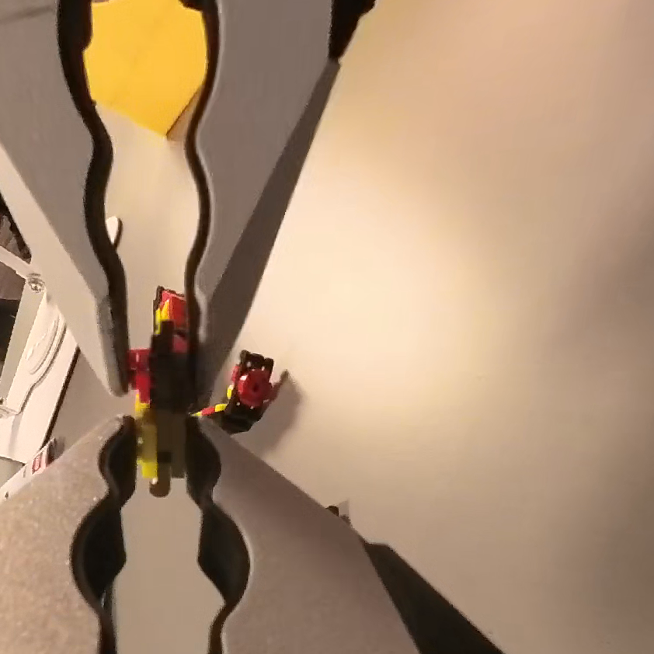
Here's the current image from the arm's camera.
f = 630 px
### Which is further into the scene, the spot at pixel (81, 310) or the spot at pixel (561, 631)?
the spot at pixel (561, 631)

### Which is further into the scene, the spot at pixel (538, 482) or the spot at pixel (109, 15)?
the spot at pixel (109, 15)

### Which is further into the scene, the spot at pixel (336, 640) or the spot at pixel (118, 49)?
the spot at pixel (118, 49)

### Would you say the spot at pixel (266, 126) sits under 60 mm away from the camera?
no

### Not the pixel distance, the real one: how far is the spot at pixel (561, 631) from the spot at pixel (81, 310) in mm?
135 mm

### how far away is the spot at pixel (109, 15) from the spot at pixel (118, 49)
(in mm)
22 mm

